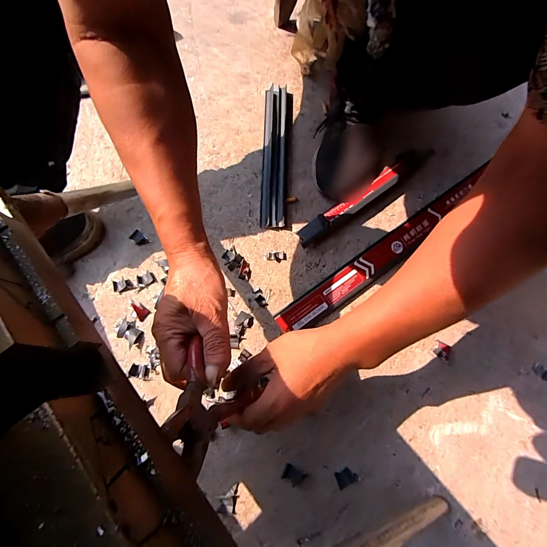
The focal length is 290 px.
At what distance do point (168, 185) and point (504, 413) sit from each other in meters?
0.582

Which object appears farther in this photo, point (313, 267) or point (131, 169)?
point (313, 267)

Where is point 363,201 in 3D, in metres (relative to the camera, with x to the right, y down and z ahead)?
(0.166, -0.133, 0.538)

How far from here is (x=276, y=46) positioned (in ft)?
2.229

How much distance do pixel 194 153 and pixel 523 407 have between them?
60.9cm

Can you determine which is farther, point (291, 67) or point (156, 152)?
point (291, 67)

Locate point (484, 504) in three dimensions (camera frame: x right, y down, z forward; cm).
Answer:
(30.5, 33.4, 42.4)

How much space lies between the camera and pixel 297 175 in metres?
0.589

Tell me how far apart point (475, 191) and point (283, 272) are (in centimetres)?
32.6

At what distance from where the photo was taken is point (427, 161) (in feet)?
1.893

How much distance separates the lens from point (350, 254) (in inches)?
21.32

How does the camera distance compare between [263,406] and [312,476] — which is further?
[312,476]

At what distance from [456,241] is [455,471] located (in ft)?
1.274

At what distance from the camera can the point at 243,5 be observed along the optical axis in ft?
2.351

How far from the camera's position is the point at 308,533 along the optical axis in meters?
0.418

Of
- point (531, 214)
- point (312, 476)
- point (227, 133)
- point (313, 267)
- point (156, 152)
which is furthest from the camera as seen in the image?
point (227, 133)

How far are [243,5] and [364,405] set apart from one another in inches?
36.64

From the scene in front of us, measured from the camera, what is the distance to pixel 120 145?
28.9cm

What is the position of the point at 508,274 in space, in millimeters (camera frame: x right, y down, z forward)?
(192, 1, 239)

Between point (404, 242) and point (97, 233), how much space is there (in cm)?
56.5

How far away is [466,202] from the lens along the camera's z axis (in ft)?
0.873

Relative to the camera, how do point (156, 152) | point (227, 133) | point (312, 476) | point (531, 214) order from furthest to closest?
point (227, 133) → point (312, 476) → point (156, 152) → point (531, 214)

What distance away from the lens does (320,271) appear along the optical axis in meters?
0.533
